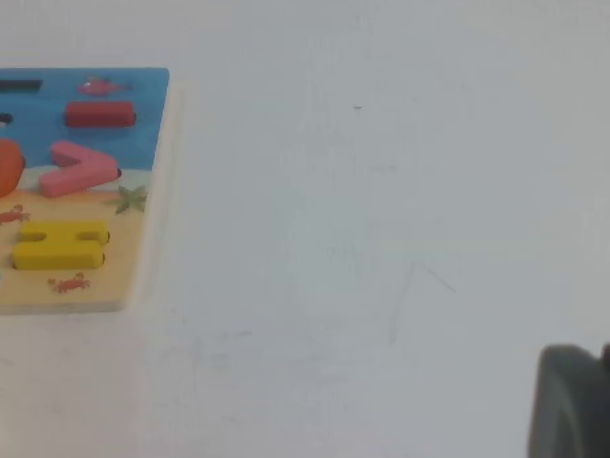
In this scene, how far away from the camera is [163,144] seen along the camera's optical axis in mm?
394

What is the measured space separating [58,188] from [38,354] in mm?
87

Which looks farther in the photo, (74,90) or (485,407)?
(74,90)

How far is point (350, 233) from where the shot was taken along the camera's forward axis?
340 millimetres

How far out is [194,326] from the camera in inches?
11.75

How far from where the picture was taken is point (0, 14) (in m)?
0.515

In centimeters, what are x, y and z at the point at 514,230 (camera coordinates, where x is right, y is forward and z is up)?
(8.7, 34.0, -0.1)

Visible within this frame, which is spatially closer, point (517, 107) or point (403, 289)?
point (403, 289)

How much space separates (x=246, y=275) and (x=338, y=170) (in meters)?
0.082

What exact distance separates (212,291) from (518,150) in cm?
16.7

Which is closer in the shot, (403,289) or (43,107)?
(403,289)

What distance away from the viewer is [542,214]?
1.142ft

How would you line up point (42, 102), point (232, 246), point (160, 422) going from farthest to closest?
1. point (42, 102)
2. point (232, 246)
3. point (160, 422)

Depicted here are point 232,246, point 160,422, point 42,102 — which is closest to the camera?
point 160,422

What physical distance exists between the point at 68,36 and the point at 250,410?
309mm

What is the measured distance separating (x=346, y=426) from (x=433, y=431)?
0.028 m

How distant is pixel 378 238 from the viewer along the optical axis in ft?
1.106

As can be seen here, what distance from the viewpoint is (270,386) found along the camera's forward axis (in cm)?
27.6

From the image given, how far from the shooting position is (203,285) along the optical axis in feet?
1.034

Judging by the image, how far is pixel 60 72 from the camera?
1.455 feet

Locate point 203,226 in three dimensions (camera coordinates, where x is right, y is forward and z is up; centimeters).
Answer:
(-4.3, 34.4, 0.1)

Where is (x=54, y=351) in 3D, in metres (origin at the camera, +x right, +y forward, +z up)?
(-0.091, 0.289, -0.044)

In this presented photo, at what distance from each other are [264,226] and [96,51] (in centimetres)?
19.4
